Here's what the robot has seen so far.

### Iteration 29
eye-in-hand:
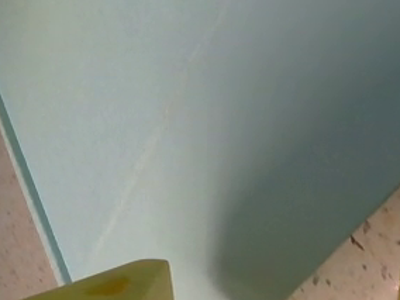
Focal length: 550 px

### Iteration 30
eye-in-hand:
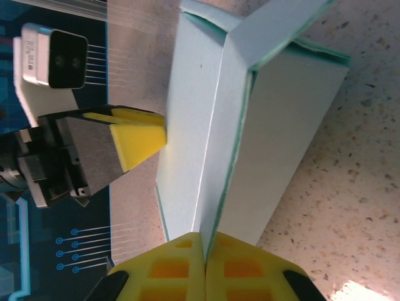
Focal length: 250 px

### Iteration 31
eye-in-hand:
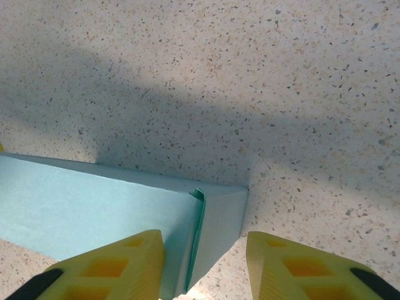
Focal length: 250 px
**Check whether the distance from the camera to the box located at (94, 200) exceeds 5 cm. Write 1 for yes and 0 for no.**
1

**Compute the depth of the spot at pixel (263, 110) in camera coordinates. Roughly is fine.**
20 cm

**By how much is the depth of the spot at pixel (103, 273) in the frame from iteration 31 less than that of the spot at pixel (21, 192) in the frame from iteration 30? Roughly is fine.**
16 cm

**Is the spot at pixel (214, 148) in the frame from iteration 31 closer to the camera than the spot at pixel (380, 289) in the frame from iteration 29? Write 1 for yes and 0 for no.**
0

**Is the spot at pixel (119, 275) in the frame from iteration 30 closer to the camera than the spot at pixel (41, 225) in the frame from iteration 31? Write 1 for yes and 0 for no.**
1

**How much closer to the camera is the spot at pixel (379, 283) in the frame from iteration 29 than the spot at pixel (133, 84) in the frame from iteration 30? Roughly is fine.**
32 cm

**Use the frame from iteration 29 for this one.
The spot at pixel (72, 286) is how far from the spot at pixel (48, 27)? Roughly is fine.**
9 cm

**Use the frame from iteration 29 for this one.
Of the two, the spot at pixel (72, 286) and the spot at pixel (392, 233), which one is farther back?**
The spot at pixel (392, 233)

